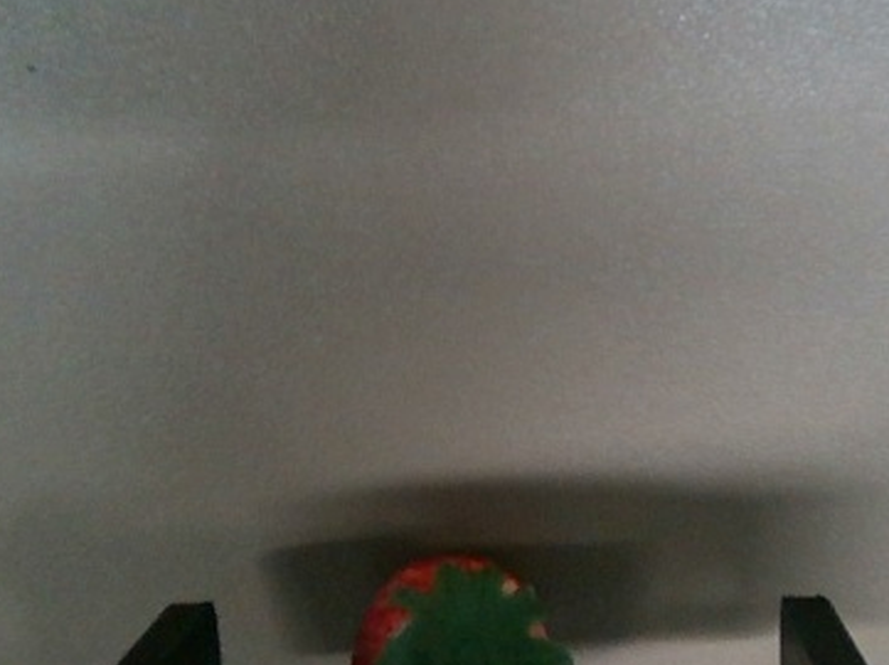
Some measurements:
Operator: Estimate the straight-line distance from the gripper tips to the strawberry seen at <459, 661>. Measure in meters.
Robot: 0.024 meters
